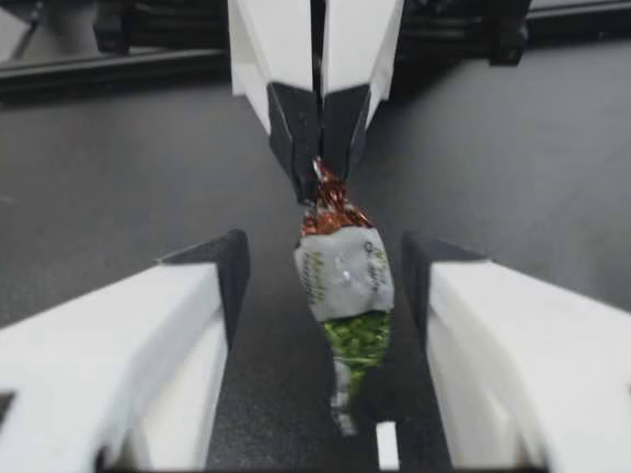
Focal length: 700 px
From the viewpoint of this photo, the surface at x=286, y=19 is 17.6 cm away.
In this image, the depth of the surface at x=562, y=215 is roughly 44.0 cm.
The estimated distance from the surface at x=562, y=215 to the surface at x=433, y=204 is 8.2 cm.
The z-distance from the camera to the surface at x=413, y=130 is 51.7 cm.
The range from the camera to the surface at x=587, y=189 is 45.4 cm.
